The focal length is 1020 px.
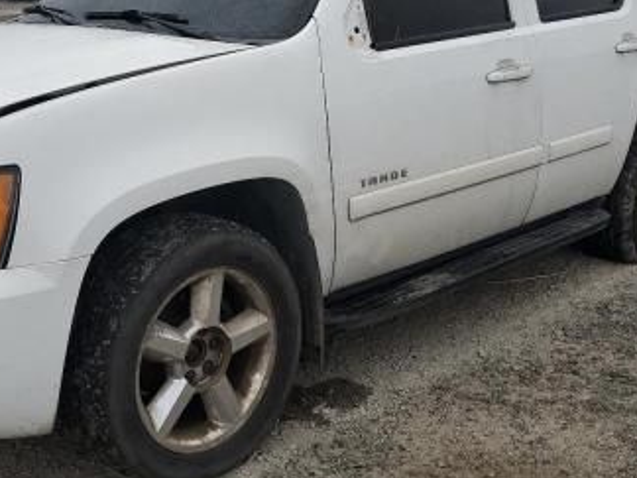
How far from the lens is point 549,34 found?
4.18 metres

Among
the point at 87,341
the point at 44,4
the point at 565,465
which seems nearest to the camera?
the point at 87,341

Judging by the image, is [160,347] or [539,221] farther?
[539,221]

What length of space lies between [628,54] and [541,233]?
93 cm

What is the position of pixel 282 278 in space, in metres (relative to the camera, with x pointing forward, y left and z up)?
(3.18, 0.11, -0.12)

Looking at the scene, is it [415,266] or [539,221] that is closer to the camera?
[415,266]

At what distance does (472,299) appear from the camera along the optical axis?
4.83 m

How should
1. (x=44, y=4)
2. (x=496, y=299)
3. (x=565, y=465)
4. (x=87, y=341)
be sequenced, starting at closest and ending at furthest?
(x=87, y=341), (x=565, y=465), (x=44, y=4), (x=496, y=299)

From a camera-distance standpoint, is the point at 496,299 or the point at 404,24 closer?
the point at 404,24

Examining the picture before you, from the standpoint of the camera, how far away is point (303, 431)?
3532 millimetres

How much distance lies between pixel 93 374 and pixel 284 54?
1152 mm

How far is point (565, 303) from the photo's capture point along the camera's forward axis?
4.78 metres

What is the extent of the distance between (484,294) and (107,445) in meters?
2.50

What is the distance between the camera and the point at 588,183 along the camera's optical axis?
15.3 ft

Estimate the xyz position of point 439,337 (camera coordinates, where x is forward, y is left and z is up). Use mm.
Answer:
(4389, -509, -414)

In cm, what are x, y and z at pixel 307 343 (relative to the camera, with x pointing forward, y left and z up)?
(346, 4, -35)

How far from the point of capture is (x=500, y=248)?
4.26 m

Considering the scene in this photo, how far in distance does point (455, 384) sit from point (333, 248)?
86cm

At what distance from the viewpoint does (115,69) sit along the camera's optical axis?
9.50 ft

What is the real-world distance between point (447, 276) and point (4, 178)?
1899 millimetres

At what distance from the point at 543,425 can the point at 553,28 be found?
1.64 metres

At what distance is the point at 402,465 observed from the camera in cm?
333

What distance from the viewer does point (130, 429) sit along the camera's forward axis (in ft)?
9.43
